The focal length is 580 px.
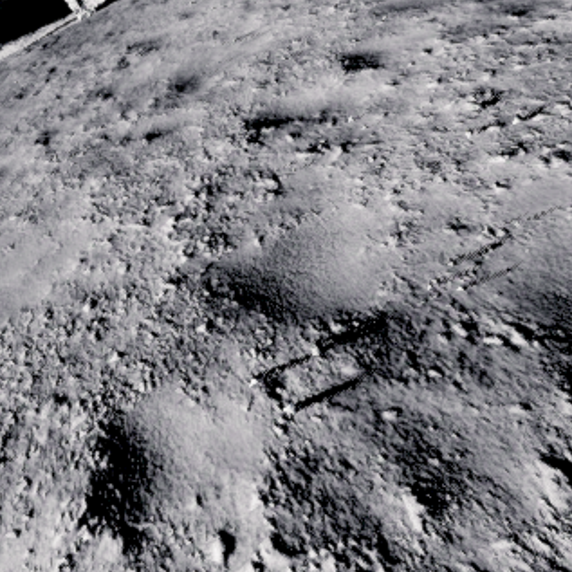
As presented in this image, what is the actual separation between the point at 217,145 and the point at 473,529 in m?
3.68

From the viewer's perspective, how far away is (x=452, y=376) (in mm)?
2330

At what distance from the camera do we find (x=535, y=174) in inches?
122

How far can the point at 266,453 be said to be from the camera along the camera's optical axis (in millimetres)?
2288

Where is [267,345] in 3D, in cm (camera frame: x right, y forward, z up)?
(-10, 275, -28)

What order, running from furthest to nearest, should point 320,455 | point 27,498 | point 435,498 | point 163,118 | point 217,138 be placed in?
point 163,118 → point 217,138 → point 27,498 → point 320,455 → point 435,498

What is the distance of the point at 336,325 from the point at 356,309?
13 cm

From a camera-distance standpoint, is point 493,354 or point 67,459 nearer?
point 493,354

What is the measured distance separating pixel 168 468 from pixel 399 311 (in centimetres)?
121

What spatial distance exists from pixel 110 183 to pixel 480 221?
3.24 meters

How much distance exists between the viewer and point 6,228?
4989 mm

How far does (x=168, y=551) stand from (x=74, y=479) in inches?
25.2

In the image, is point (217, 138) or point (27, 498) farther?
point (217, 138)

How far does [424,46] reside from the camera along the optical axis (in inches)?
192

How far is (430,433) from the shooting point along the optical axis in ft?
7.10

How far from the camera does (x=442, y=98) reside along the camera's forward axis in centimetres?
406

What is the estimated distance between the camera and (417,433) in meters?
2.18

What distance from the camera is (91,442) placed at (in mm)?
2598

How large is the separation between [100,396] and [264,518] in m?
1.17

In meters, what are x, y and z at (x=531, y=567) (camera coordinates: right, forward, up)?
(0.67, 1.76, -0.79)

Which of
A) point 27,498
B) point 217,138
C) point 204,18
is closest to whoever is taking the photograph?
point 27,498

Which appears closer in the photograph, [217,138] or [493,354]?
[493,354]

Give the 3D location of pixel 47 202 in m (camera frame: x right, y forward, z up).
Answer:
(-2.24, 5.11, 0.78)
